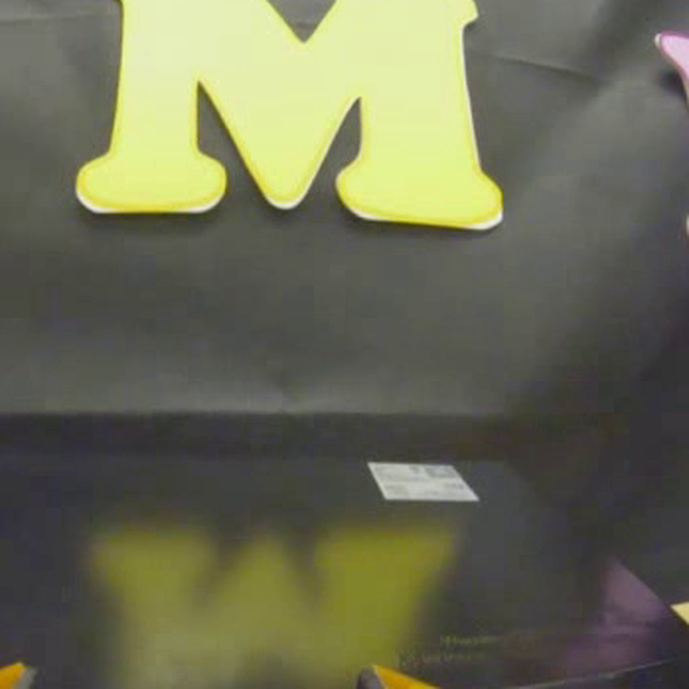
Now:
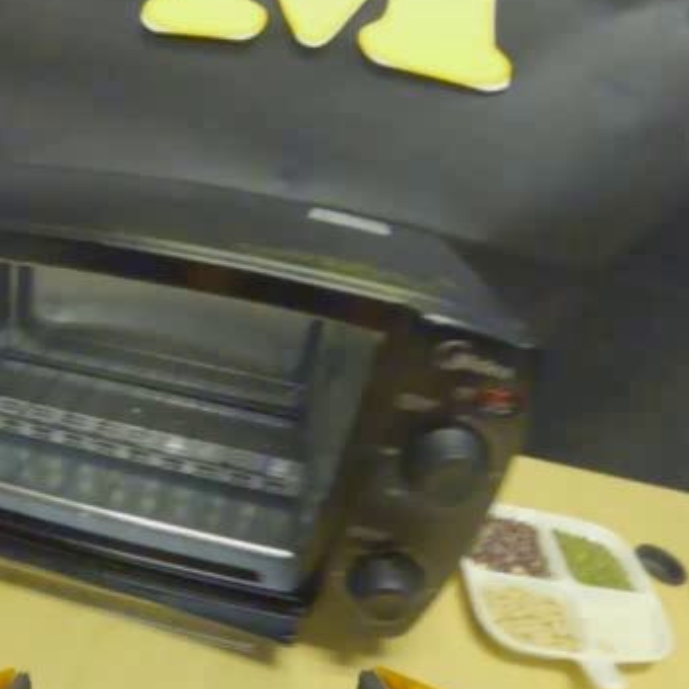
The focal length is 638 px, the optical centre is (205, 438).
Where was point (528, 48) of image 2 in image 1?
[512, 165]
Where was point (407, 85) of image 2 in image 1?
[394, 239]
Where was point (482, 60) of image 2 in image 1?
[472, 192]
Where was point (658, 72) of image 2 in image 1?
[642, 162]
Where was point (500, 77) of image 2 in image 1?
[492, 210]
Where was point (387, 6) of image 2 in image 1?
[361, 140]
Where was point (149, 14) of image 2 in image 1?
[86, 189]
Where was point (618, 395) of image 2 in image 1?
[650, 521]
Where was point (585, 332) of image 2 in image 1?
[613, 472]
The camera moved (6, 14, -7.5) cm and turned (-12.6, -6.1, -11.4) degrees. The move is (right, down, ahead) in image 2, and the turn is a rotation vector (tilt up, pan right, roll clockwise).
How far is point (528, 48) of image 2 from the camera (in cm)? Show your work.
Same point in image 1: (512, 165)
Lens distortion: too large to triangulate
Estimated depth ≈ 44.9 cm
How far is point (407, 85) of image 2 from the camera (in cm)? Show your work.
Same point in image 1: (394, 239)
Lens distortion: too large to triangulate
Estimated depth ≈ 49.6 cm
